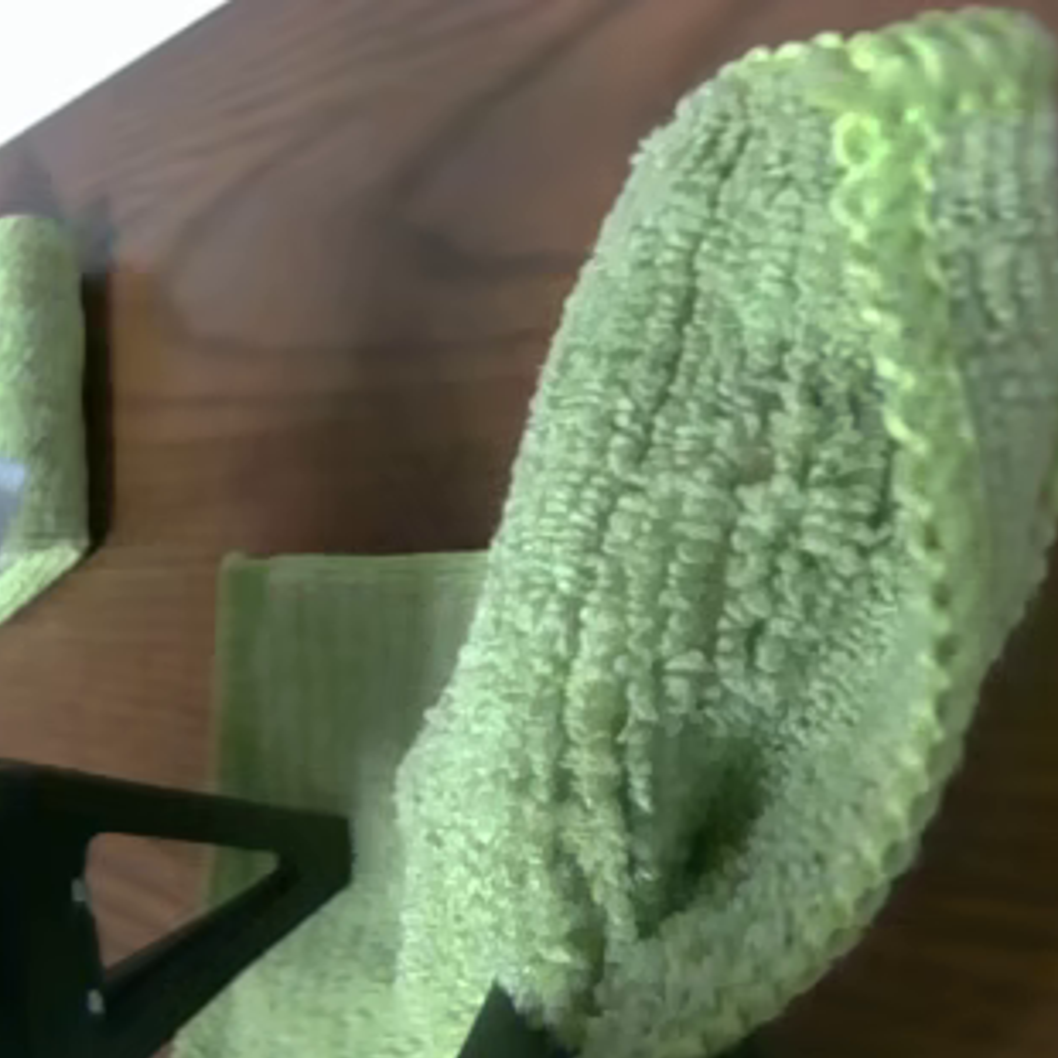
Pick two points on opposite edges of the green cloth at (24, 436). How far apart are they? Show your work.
Physical size ≈ 13.2 cm
Opposite edges: (14, 216), (33, 598)
Size in pixels = √((33 - 14)² + (598 - 216)²) = 382 px
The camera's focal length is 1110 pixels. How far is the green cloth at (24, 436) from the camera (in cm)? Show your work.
Distance = focal length · physical size / size in pixels = 1110 · 13.2 / 382 = 38.4 cm
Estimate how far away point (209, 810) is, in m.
0.23
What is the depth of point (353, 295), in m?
0.29
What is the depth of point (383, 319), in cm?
28.5
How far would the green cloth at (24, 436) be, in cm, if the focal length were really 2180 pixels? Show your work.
Distance = focal length · physical size / size in pixels = 2180 · 13.2 / 382 = 75.3 cm
